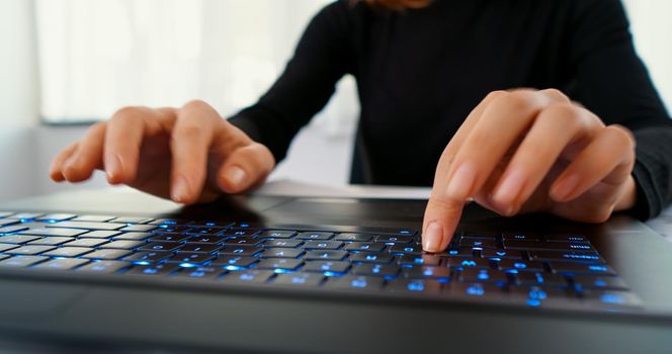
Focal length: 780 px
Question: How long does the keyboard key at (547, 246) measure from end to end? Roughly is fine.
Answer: approximately 3 centimeters

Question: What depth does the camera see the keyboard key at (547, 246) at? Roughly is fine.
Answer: approximately 29 centimeters

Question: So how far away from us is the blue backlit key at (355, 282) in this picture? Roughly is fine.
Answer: approximately 24 centimeters

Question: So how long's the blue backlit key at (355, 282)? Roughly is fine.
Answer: approximately 2 centimeters

